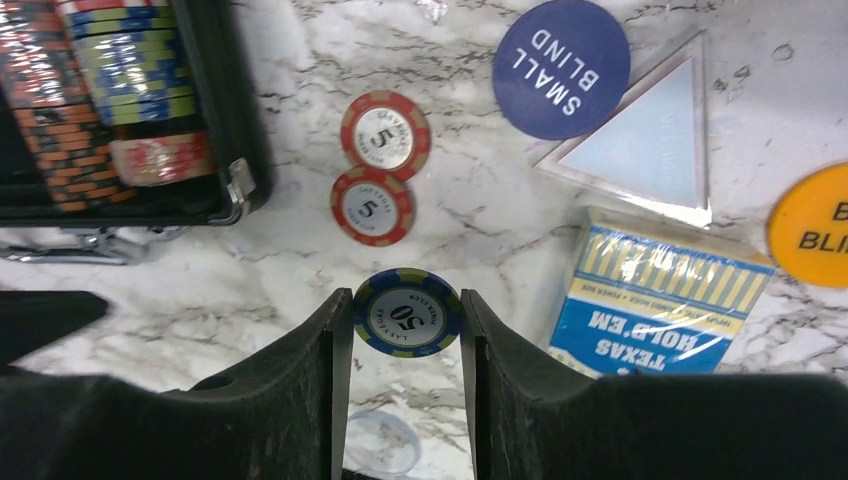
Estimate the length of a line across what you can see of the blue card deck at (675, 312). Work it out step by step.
True size ≈ 6.7 cm
Edges: (566, 276), (738, 334)
Size in the image = √((738 − 566)² + (334 − 276)²) = 182 px
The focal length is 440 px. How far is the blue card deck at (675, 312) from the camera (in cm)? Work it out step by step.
Depth = focal length × true size ÷ size in the image = 440 × 6.7 ÷ 182 = 16.2 cm
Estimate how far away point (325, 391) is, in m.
0.094
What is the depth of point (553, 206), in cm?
18.2
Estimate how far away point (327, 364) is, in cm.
9.5
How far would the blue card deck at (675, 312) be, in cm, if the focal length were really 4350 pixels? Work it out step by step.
Depth = focal length × true size ÷ size in the image = 4350 × 6.7 ÷ 182 = 160.1 cm
